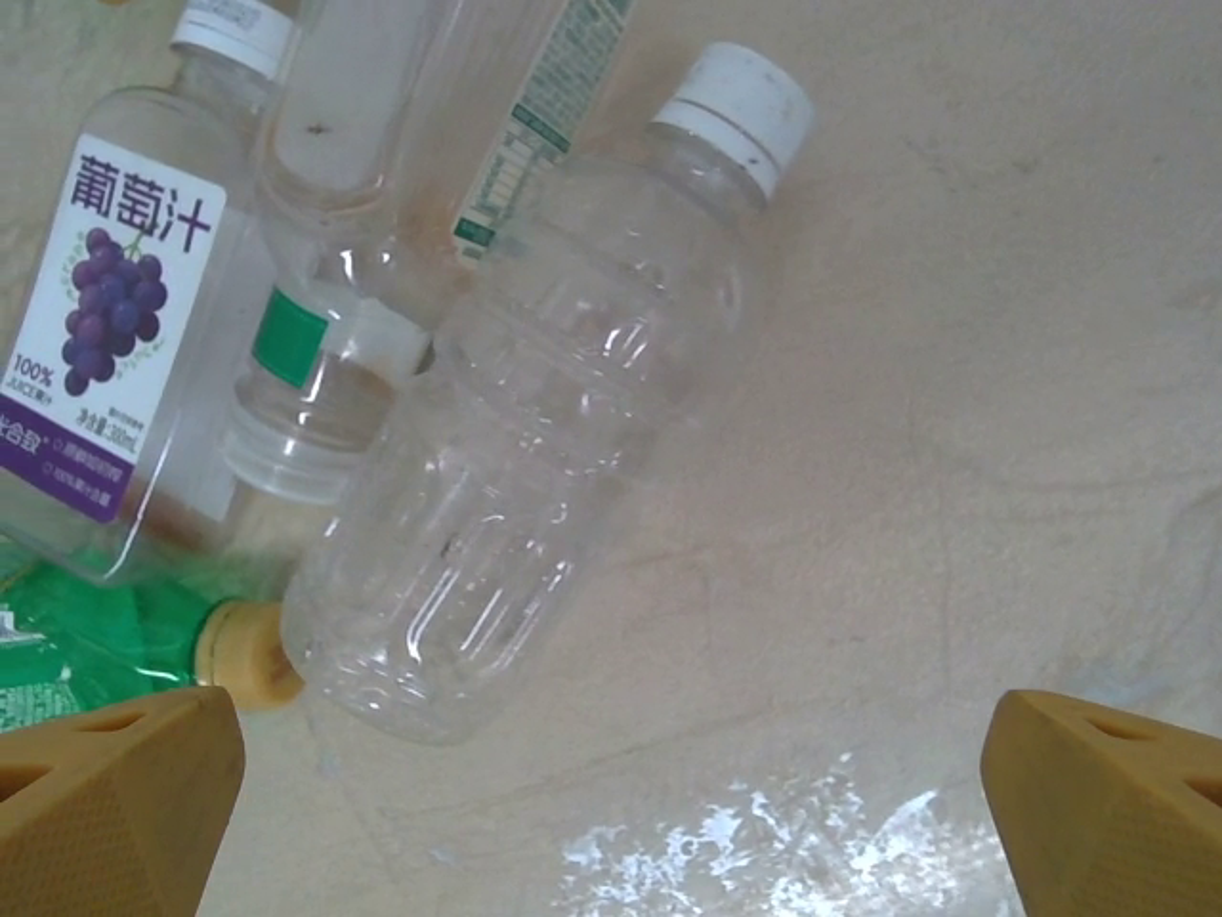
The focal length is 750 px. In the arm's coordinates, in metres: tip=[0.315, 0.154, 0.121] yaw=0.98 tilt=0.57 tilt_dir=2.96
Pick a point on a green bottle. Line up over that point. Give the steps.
Green bottle: at (58, 652)
Spot straight below the gripper: (715, 603)
Offset right in the picture: about -0.173 m
Offset up in the picture: about -0.015 m
Picture right, in the arm's axes = (cos(yaw), sin(yaw)) = (cos(0.98), sin(0.98)) = (0.557, 0.830)
Picture up, in the arm's axes = (-sin(yaw), cos(yaw)) = (-0.830, 0.557)
Move = offset right * picture right + offset up * picture up = -0.173 * (0.557, 0.830) + (-0.015) * (-0.830, 0.557) = (-0.084, -0.152) m
Target = tip + move = (0.315, 0.154) + (-0.084, -0.152) = (0.231, 0.002) m
Length of the move = sqrt((-0.084)^2 + (-0.152)^2) = 0.174 m
Lined up already (within 0.02 m)? 0.174 >= 0.02, so no
